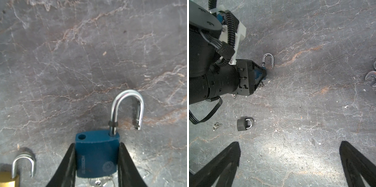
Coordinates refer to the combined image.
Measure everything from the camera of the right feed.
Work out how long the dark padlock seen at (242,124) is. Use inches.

1.9 inches

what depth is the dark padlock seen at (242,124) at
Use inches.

11.8 inches

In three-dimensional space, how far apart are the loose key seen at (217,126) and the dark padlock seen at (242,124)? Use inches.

4.8 inches

